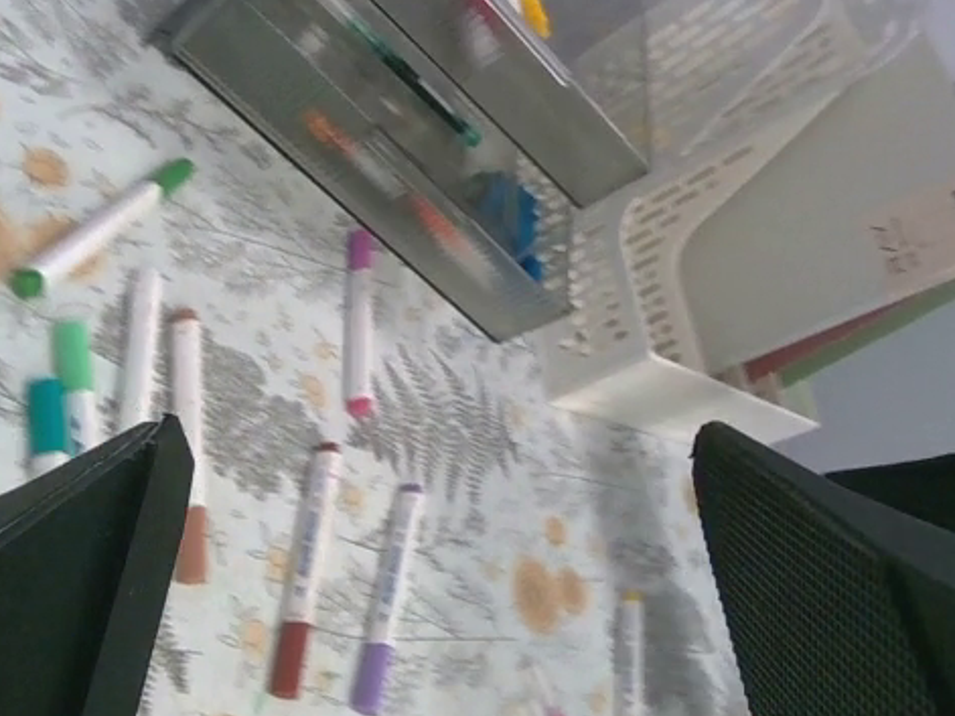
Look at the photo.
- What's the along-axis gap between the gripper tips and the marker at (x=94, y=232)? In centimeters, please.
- 19.1cm or so.
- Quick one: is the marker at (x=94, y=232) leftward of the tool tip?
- yes
